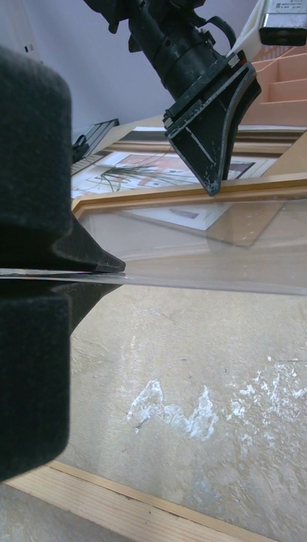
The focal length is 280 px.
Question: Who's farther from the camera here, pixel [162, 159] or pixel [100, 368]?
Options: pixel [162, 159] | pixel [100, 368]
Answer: pixel [162, 159]

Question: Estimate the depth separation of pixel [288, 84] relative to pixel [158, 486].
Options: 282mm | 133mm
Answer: 282mm

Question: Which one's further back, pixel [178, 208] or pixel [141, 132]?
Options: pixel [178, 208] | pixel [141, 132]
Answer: pixel [141, 132]

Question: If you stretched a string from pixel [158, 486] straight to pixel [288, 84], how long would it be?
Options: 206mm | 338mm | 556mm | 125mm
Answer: 556mm

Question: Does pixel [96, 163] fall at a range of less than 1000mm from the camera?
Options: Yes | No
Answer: Yes

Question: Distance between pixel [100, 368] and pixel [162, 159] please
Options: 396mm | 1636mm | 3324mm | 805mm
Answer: 396mm

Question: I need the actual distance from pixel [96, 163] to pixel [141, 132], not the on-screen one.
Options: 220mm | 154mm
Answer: 154mm

